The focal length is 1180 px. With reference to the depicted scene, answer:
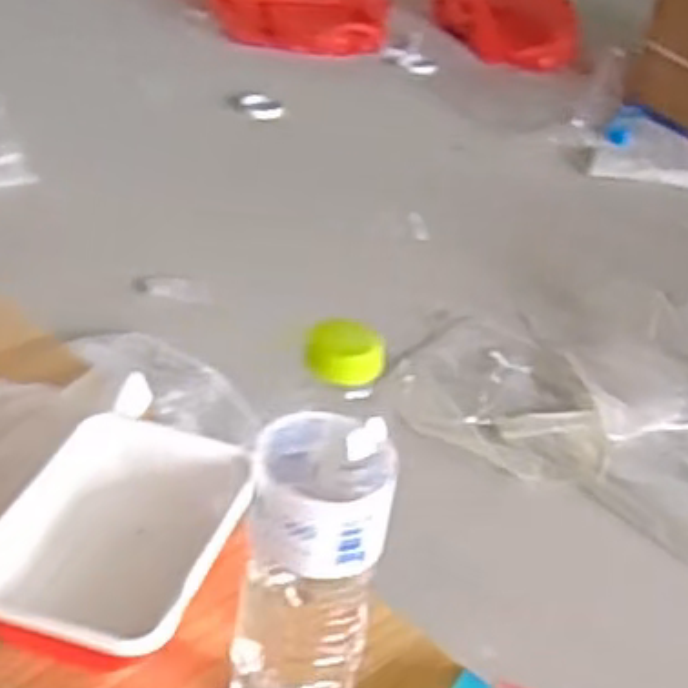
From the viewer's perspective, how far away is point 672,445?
1.72m

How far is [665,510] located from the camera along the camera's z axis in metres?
1.59

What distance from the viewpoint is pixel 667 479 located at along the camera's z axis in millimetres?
1605

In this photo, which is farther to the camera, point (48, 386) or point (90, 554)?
point (48, 386)

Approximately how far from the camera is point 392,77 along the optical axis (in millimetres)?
2763

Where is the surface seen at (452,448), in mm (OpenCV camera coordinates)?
(150, 145, 1624)

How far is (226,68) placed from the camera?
2.67 meters

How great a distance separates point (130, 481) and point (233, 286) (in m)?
1.30

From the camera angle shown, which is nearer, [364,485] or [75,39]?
[364,485]

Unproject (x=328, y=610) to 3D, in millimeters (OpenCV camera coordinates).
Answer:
(-8, 142, 628)

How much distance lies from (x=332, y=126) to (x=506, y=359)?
882 millimetres

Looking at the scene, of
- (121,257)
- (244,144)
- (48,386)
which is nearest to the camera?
(48,386)

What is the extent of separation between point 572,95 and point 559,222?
1.766 feet

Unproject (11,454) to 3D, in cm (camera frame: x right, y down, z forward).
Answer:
(-20.9, 7.0, 75.9)

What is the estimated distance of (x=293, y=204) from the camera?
7.355 ft

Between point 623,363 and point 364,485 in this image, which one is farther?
point 623,363

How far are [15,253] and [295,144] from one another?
698 mm

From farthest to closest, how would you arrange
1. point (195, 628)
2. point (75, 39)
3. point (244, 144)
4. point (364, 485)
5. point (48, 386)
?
point (75, 39)
point (244, 144)
point (48, 386)
point (195, 628)
point (364, 485)

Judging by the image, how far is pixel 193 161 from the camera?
233.1 centimetres

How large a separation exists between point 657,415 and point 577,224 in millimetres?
589

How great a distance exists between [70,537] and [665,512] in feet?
3.60

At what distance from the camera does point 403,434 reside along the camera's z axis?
1623 millimetres

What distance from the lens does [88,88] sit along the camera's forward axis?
2.47 m
